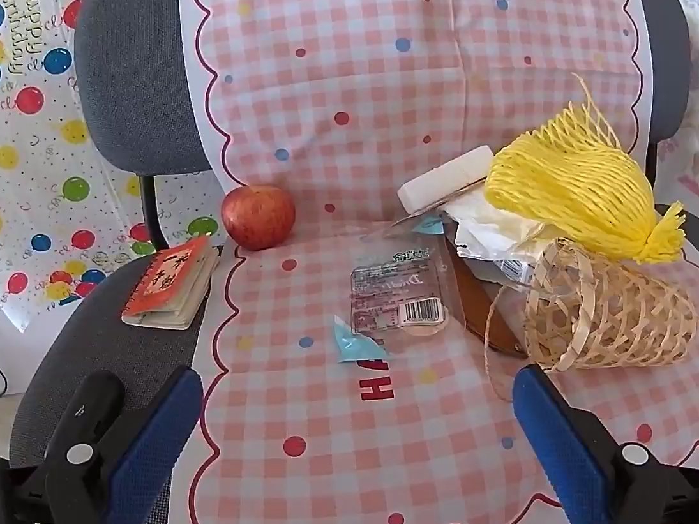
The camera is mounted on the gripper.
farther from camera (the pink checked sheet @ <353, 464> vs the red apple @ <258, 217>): red apple
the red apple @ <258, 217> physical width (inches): 3.1
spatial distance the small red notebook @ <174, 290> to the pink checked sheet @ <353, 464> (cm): 21.6
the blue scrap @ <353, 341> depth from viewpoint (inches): 11.9
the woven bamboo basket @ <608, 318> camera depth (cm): 20.8
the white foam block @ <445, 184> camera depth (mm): 380
